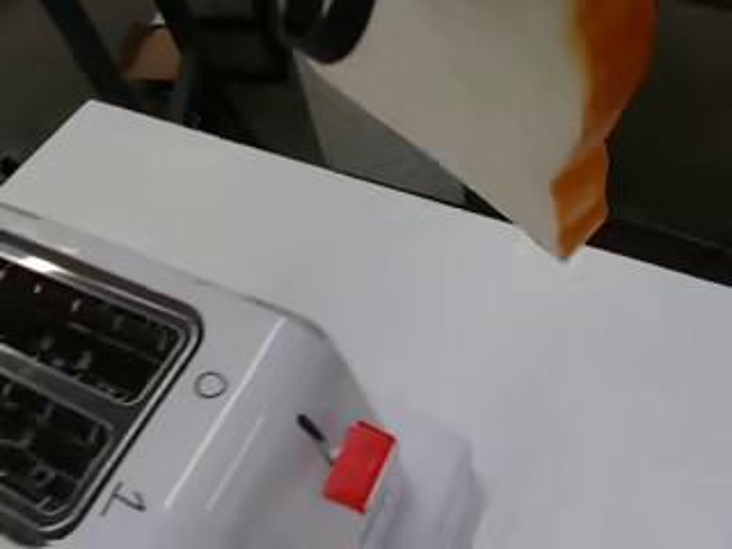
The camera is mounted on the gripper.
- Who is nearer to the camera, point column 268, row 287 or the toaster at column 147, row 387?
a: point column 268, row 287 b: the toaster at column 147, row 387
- b
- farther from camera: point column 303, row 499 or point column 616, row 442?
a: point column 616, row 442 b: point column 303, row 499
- a
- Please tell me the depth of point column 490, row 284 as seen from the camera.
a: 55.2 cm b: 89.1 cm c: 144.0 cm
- a
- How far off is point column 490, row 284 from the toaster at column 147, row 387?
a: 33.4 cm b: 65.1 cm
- a
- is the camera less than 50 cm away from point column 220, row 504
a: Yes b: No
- a
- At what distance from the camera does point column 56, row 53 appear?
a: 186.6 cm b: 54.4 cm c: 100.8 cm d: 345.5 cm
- a
